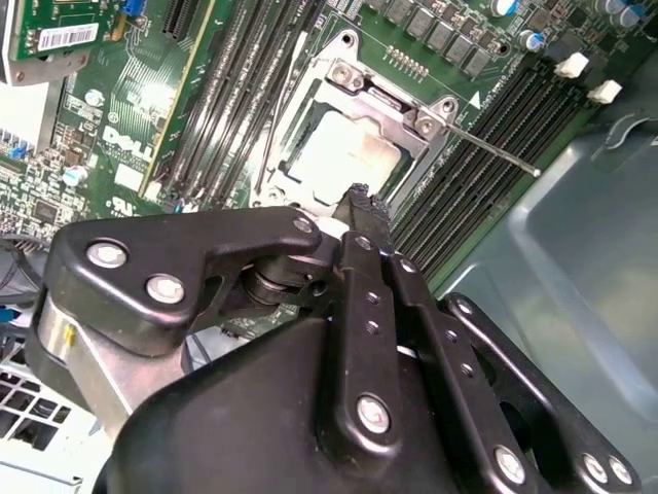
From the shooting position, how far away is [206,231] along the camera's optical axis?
9.1 cm

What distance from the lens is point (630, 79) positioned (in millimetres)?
184

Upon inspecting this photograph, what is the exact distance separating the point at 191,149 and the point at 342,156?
2.97 inches

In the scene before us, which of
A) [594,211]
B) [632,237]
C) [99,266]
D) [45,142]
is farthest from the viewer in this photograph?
[45,142]

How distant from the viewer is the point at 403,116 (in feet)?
0.62

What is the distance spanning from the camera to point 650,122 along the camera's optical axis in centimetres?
16.6

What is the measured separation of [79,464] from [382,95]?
0.25m

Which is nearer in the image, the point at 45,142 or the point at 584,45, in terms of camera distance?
the point at 584,45

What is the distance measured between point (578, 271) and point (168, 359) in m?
0.16

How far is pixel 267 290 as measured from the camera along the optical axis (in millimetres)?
107

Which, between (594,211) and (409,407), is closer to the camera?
(409,407)

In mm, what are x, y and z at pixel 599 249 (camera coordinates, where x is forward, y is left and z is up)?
(163, -110, -2)

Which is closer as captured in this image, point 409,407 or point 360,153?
point 409,407

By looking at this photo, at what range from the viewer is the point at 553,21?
17.3 cm

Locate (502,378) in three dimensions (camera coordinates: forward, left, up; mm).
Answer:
(103, -44, -34)

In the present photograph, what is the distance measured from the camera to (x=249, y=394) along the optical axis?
0.211 feet

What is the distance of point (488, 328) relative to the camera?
0.372 ft

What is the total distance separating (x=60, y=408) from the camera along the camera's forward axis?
0.24 m

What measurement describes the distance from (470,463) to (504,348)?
0.161 feet

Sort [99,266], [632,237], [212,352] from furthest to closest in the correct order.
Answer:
[212,352] > [632,237] > [99,266]

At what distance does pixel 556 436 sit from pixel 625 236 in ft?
0.35

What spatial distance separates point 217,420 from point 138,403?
0.049 feet

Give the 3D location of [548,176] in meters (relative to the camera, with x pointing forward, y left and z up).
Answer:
(0.208, -0.113, 0.035)
